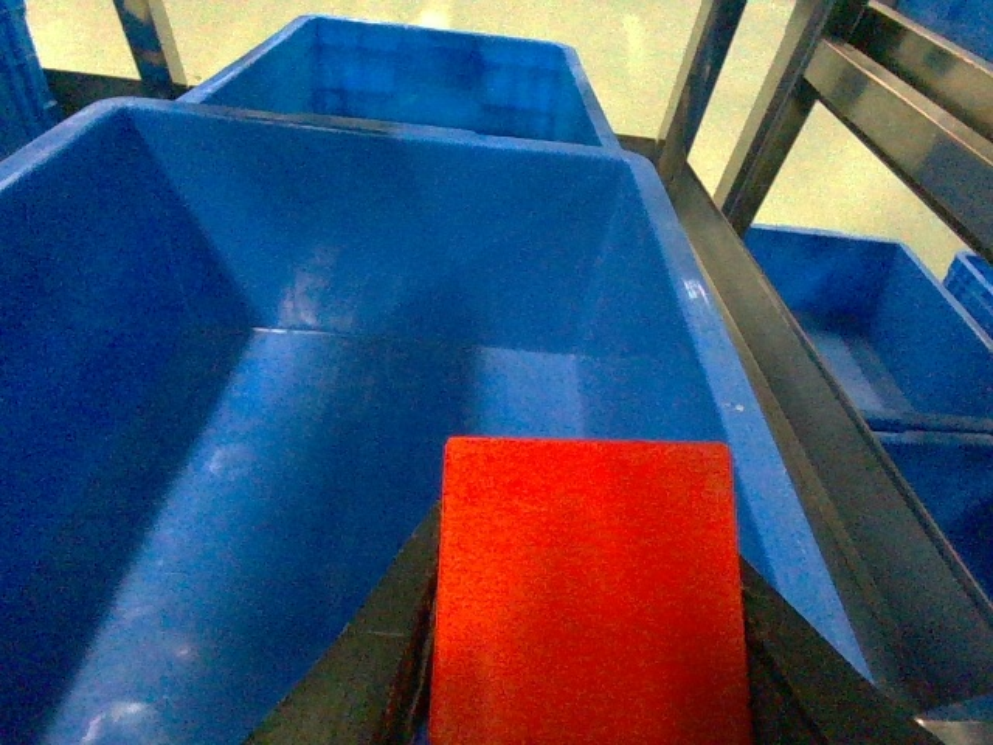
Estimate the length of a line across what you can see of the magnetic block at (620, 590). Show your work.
Actual size ≈ 3.6 cm
Edges: (436, 590), (740, 590)
Apparent size = 740 − 436 = 304 px
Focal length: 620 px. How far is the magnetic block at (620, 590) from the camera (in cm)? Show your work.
Distance = focal length × actual size ÷ apparent size = 620 × 3.6 ÷ 304 = 7.3 cm
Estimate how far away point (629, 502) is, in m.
0.08
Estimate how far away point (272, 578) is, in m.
0.34
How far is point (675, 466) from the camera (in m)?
0.08
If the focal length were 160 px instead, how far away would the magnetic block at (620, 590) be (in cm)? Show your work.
Distance = focal length × actual size ÷ apparent size = 160 × 3.6 ÷ 304 = 1.9 cm
